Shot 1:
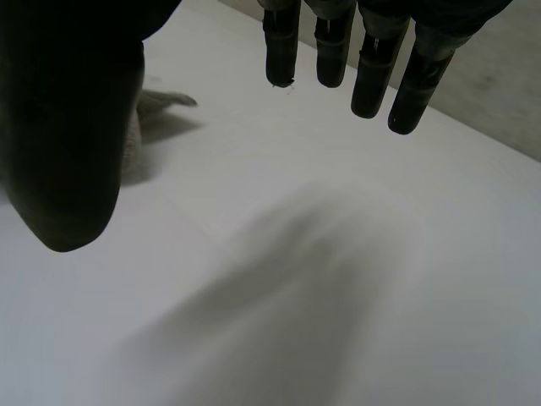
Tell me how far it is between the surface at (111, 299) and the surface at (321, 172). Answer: 22.1 centimeters
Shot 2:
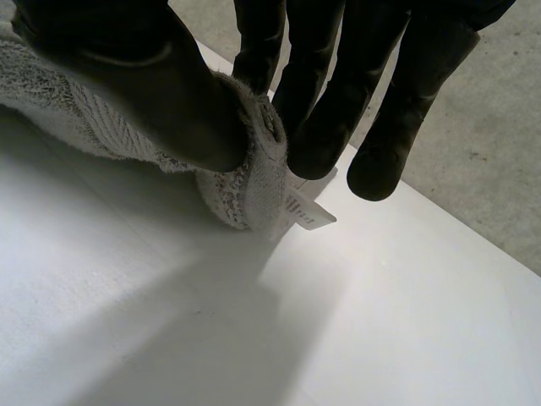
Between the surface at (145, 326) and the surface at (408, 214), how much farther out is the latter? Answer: 32.3 centimeters
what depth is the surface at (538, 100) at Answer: 51.5 centimeters
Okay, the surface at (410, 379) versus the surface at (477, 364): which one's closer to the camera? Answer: the surface at (410, 379)
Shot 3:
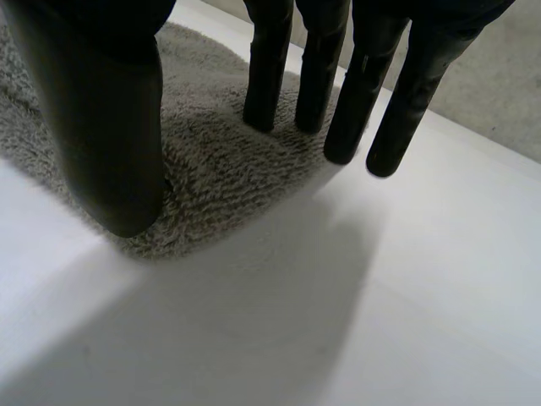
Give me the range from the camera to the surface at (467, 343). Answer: 13.9 centimeters
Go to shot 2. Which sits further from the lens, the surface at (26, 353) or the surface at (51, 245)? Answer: the surface at (51, 245)
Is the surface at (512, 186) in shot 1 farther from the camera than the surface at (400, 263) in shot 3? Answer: yes
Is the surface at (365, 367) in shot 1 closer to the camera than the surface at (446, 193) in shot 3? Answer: yes
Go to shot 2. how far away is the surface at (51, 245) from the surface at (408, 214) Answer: 44.0 centimeters
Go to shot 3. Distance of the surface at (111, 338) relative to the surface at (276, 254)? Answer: 7.1 centimeters
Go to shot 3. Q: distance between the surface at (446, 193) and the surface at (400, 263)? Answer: 13.2 centimeters
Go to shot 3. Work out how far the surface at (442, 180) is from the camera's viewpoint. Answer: 29.3 centimeters
